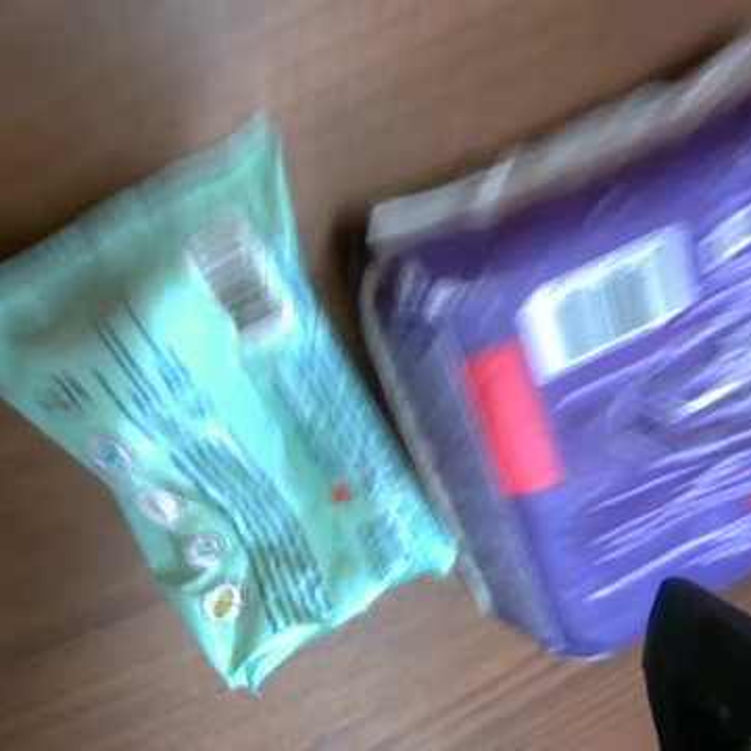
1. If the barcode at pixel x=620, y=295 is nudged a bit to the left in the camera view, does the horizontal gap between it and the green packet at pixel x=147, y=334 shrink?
yes
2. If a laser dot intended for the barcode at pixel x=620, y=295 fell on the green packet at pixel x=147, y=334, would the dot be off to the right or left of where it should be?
left
